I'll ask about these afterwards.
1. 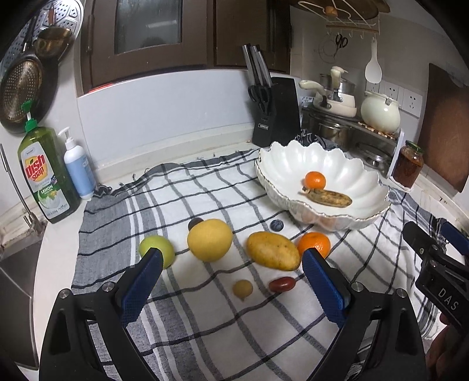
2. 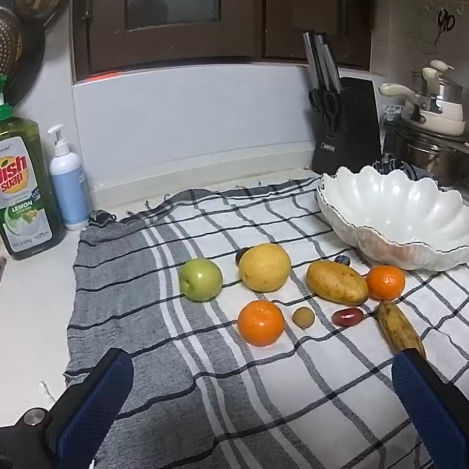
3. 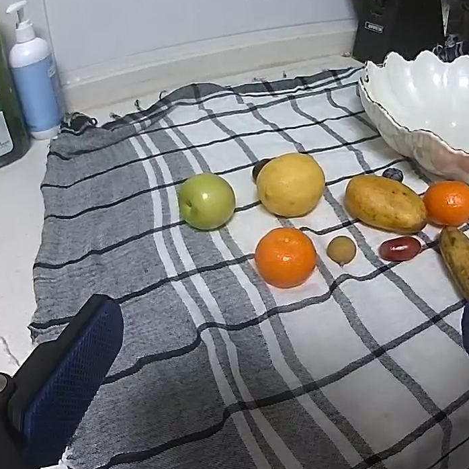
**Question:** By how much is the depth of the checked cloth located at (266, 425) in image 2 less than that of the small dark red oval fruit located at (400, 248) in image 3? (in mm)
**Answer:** 88 millimeters

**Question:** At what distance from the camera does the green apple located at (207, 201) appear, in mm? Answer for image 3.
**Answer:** 335 millimeters

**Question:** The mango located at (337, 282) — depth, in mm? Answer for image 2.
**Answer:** 342 millimeters

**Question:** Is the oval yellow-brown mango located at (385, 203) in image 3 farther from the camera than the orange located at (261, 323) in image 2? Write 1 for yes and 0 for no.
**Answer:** 1

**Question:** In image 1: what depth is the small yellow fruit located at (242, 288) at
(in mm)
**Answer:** 191 millimeters

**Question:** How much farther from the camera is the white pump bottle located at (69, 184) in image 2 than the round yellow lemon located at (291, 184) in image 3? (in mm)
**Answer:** 96 millimeters

